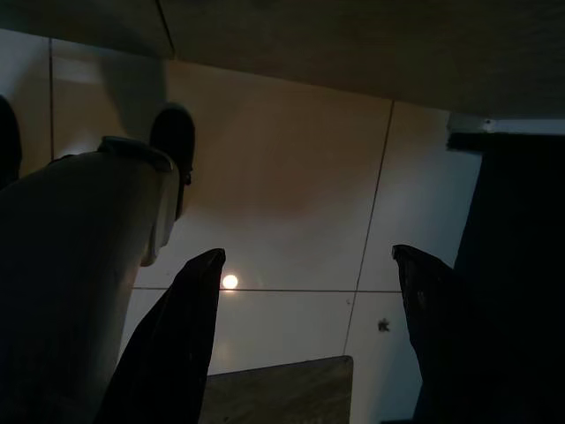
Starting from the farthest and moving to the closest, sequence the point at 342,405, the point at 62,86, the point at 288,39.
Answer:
the point at 342,405, the point at 62,86, the point at 288,39

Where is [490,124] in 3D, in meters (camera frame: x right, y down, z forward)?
(0.354, -0.140, 0.605)

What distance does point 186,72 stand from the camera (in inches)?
21.19

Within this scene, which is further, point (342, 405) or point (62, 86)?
point (342, 405)

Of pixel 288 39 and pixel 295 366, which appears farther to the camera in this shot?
pixel 295 366

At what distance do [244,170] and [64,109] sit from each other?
280mm

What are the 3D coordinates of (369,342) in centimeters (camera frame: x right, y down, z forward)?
(18.5, 29.1, 75.9)

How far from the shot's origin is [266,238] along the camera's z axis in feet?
2.13

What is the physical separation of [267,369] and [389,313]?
27.9 cm

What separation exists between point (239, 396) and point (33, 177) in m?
0.68

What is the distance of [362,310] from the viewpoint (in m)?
0.74

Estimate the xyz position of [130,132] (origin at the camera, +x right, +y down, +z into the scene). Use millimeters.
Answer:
(-233, -113, 541)

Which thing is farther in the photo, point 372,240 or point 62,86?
point 372,240

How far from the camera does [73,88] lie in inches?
20.18

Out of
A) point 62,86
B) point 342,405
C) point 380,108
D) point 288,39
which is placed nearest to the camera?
point 288,39

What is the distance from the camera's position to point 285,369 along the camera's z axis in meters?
0.72

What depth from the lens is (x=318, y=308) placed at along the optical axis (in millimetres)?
712

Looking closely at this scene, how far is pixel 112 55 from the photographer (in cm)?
51.4

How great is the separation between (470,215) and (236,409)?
2.003 feet

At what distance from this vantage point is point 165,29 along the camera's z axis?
1.170ft

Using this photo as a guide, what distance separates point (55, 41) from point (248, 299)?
509 millimetres

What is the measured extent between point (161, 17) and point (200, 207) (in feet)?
1.07

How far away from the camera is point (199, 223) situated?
60.4cm
